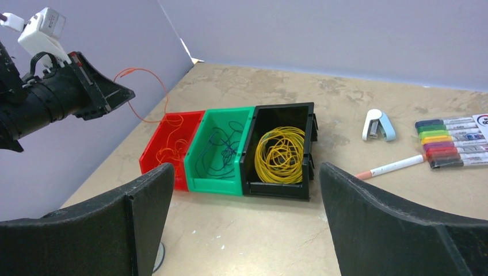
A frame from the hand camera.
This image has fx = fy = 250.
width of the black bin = 4.7 inches
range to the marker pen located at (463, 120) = 16.8 inches
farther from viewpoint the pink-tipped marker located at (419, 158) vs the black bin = the black bin
